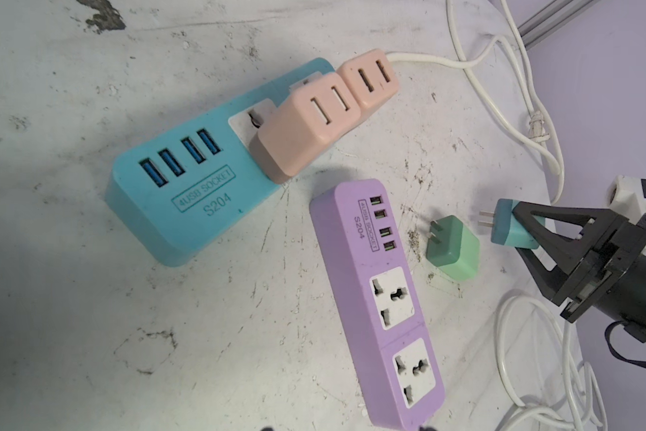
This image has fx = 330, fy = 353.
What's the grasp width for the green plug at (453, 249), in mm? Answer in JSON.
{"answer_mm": 59}
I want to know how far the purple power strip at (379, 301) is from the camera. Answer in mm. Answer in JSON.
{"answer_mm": 218}
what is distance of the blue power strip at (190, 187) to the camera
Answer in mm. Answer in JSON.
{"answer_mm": 156}
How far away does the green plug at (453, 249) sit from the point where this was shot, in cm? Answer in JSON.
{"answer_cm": 29.1}
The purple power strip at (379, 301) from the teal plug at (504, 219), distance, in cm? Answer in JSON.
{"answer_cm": 19.5}
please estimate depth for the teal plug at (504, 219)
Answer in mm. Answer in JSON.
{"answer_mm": 341}
